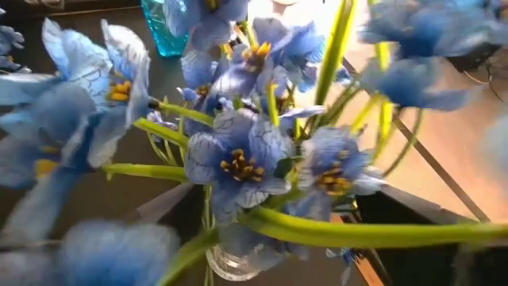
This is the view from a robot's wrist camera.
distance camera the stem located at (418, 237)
2.7 inches.
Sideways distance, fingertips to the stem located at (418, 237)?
Right by 1.3 inches.
